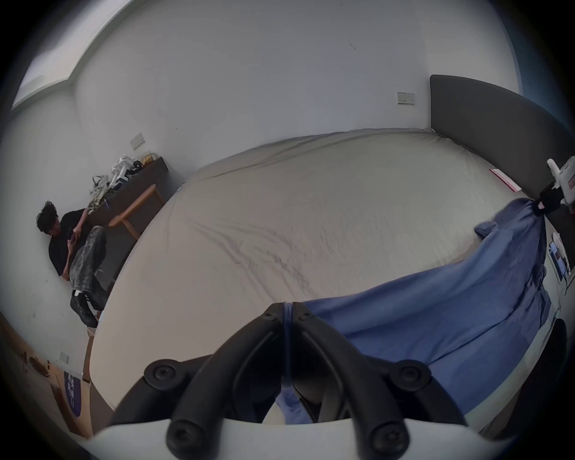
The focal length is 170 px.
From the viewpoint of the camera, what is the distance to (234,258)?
1.325 ft

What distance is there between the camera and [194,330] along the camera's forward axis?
0.280m

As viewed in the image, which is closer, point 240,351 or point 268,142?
point 240,351

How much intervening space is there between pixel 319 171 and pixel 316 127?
627mm

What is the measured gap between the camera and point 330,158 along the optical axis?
0.720 meters

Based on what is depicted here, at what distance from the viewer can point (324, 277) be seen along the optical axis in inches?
12.38

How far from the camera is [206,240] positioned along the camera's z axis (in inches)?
19.21

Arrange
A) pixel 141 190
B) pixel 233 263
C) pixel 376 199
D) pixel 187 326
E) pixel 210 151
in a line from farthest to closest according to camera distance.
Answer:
pixel 210 151 → pixel 141 190 → pixel 376 199 → pixel 233 263 → pixel 187 326

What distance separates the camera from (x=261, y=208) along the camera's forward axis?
540 millimetres

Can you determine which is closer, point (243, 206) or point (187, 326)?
point (187, 326)

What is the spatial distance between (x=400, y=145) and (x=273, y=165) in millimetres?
704

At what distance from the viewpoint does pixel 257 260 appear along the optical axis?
38.4 cm

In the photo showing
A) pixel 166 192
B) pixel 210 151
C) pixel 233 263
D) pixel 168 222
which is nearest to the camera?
pixel 233 263

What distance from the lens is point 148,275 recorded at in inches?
16.99

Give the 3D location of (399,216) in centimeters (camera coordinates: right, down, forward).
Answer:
(28.9, -3.8, 37.7)

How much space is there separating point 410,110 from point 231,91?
1.325m

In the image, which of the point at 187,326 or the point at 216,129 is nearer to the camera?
the point at 187,326

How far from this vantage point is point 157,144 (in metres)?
1.003

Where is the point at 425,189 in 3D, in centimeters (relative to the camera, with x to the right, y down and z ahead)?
(44.6, -13.3, 42.5)

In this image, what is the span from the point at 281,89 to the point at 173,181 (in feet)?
3.792

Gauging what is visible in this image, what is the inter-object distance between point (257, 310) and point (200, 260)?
0.781 ft

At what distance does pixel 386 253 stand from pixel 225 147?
1227mm

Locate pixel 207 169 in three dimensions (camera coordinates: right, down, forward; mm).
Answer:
(-561, -429, 1069)
